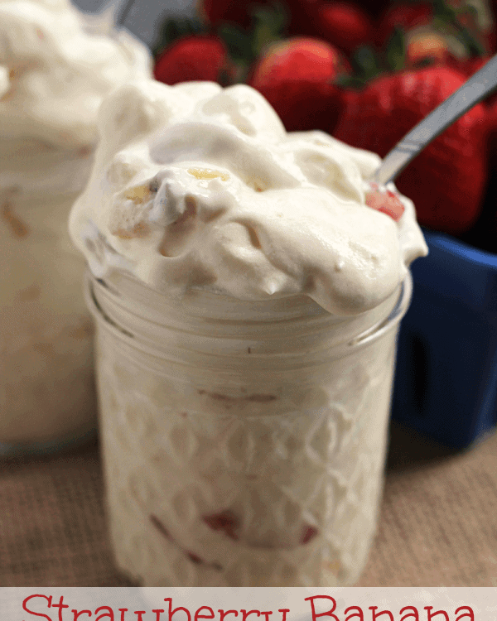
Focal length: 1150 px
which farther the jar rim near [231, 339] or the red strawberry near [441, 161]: the red strawberry
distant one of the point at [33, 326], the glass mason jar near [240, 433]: the point at [33, 326]
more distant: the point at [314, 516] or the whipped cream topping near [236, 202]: the point at [314, 516]
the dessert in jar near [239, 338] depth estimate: 25 centimetres
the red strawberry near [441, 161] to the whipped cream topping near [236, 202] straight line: 9 centimetres
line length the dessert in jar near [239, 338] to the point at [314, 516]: 6 centimetres
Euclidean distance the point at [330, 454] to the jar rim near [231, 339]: 4 centimetres
